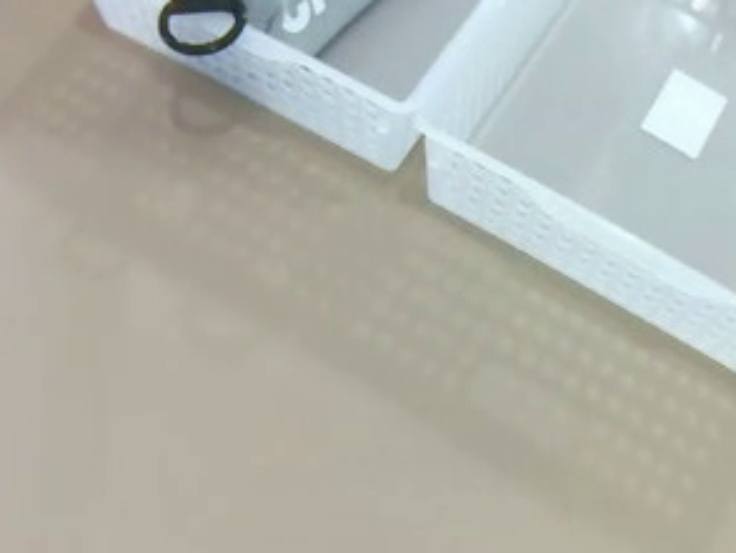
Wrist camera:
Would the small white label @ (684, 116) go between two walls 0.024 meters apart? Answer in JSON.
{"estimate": false}

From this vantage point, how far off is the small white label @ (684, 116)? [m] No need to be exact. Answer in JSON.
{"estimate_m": 0.49}

